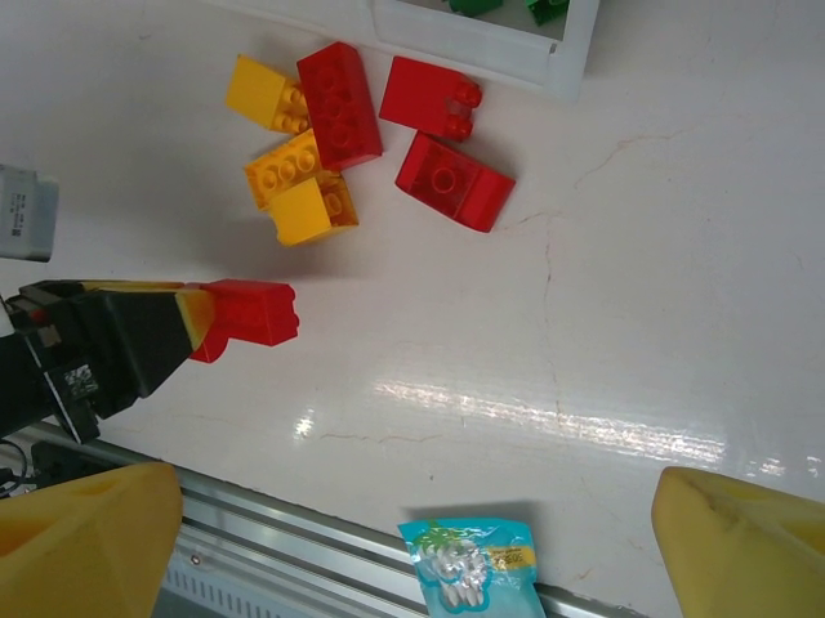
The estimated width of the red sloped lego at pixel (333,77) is 1.4 inches.
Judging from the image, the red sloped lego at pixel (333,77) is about 2.6 inches long.
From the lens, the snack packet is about 12.5 inches away.
